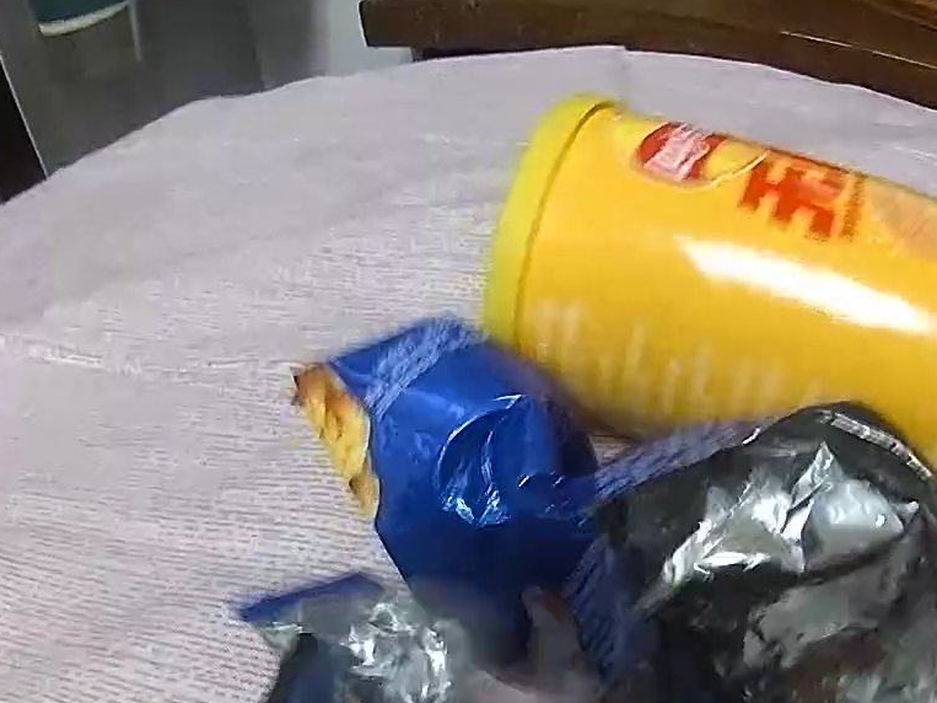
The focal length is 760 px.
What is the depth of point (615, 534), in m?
0.105
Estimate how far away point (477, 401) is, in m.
0.115
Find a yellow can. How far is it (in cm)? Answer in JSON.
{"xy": [683, 274], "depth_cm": 11.6}
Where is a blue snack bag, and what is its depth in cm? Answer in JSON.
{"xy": [466, 457], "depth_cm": 11.5}
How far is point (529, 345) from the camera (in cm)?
12.9
